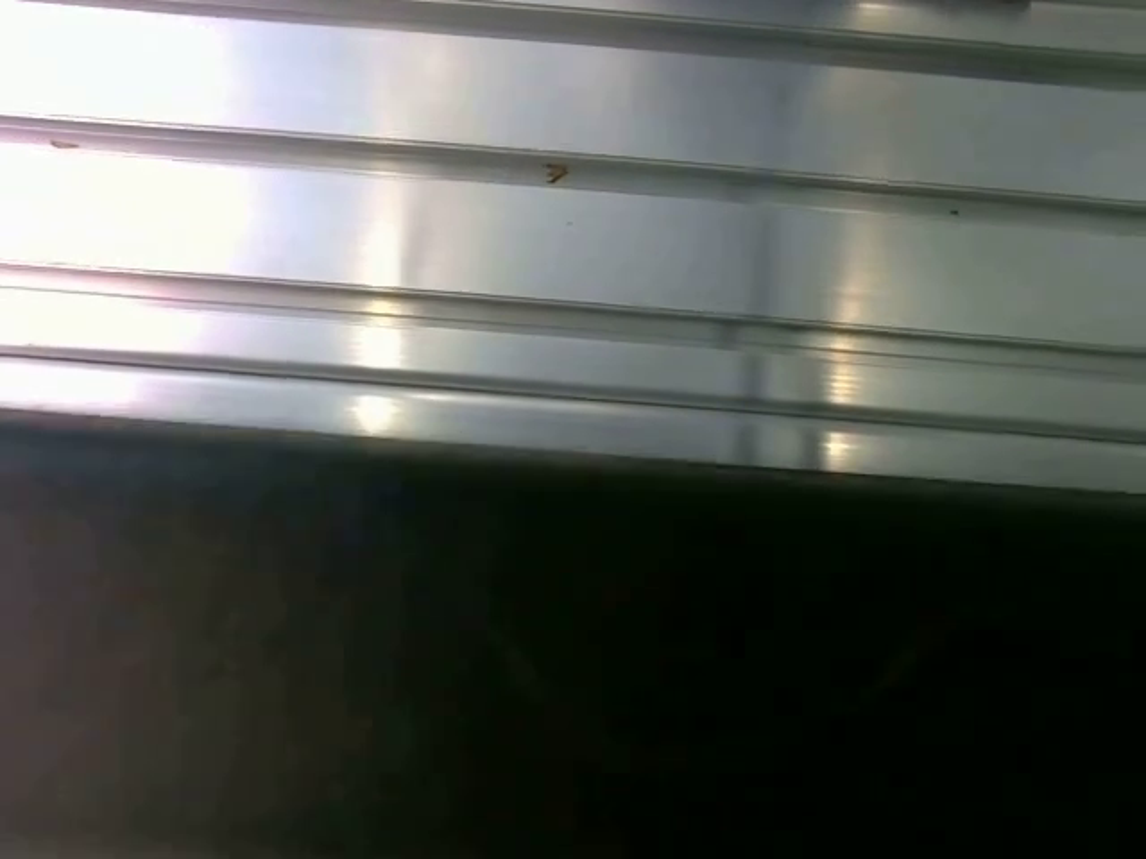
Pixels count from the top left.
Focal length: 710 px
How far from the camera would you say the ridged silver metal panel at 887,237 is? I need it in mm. 197
